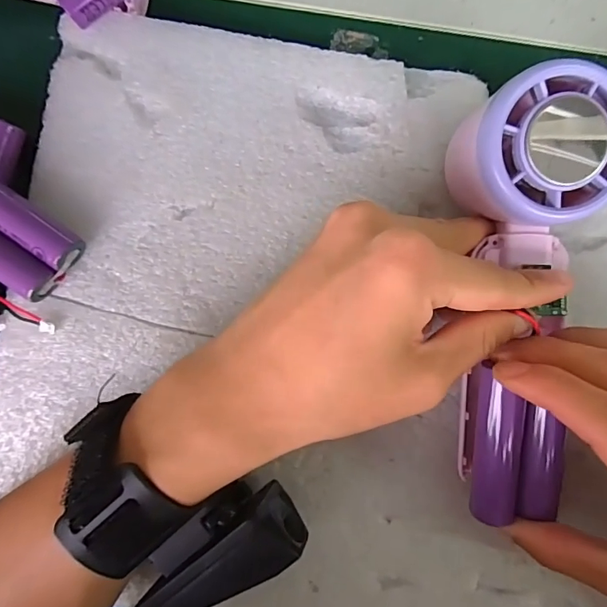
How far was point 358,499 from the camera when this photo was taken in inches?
8.20

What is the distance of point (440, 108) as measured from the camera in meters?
0.211

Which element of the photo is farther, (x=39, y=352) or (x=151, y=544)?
(x=39, y=352)

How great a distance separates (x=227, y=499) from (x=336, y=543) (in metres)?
0.060

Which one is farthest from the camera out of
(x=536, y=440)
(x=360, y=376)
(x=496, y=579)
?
(x=496, y=579)

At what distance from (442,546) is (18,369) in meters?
0.219

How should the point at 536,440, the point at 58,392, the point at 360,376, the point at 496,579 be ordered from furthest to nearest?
the point at 58,392 → the point at 496,579 → the point at 536,440 → the point at 360,376

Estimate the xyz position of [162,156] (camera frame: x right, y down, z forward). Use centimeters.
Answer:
(-6.7, -7.1, 22.3)

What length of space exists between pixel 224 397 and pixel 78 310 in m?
0.110

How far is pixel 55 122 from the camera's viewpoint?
0.761 feet

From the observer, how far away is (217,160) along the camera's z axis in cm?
22.1

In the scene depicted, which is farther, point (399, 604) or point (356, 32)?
point (356, 32)

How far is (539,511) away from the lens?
176mm

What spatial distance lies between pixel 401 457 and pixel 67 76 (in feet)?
0.814

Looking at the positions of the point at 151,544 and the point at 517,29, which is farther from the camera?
the point at 517,29

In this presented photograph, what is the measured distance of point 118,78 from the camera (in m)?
0.227

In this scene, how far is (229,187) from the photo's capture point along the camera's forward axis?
22.0 centimetres

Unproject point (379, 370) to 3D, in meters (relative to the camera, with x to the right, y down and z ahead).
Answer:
(0.025, 0.022, 0.144)

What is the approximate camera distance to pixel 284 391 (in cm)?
14.8

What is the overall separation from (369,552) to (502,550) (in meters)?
0.061

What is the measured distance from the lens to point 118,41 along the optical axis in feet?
0.748

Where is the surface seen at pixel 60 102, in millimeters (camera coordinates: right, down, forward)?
(-120, -100, 233)

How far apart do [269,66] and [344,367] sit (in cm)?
15.9
